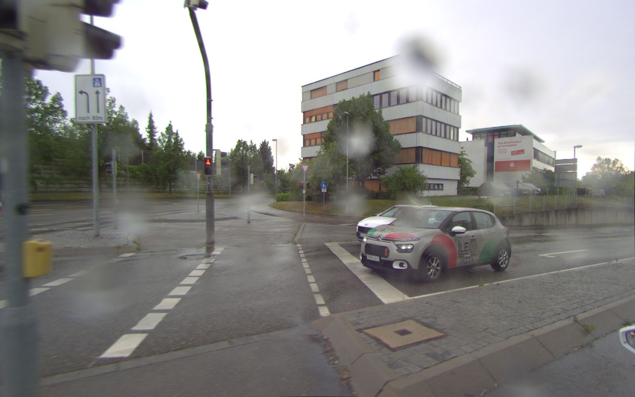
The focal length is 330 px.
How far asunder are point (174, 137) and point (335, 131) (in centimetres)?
3509

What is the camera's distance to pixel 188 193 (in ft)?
190

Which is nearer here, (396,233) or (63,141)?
(396,233)

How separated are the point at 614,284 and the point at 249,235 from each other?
33.9 feet

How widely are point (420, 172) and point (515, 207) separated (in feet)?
26.8

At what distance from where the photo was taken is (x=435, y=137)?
3712cm

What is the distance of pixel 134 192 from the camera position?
151 ft

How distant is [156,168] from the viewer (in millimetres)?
52069

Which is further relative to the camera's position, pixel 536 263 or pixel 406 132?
pixel 406 132

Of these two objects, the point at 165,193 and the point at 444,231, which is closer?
the point at 444,231

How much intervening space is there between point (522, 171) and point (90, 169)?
6739 centimetres

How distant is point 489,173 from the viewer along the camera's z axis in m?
62.8

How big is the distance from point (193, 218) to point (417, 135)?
24.9m

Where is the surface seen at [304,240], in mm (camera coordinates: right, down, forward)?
(-582, 1397, 12094)

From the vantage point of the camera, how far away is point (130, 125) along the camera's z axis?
40295 millimetres

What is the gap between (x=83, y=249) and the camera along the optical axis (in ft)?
28.3

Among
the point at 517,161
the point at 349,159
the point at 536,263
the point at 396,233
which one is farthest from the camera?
the point at 517,161

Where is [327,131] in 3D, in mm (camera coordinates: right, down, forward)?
(699, -6355, 31025)

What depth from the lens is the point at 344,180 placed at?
3073 cm

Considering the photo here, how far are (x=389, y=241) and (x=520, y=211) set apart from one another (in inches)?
1016

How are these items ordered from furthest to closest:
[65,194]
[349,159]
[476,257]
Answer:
[65,194] → [349,159] → [476,257]

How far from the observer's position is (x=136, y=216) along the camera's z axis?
16.9 metres

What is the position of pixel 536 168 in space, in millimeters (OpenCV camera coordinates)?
(35140, -5034, 52849)
